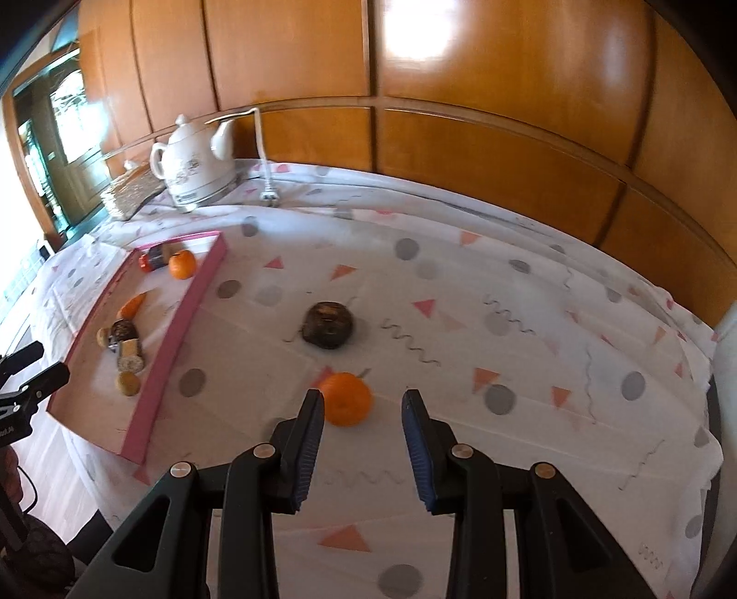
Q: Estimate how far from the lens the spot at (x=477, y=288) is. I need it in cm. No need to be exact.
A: Close to 30 centimeters.
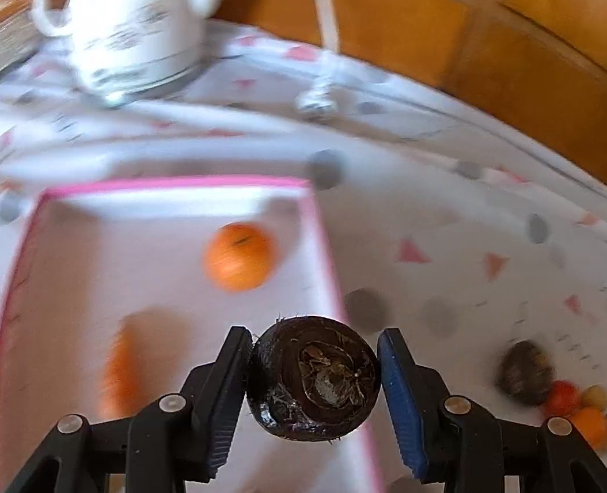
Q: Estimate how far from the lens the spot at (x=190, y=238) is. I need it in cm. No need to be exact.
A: Close to 23 centimeters.
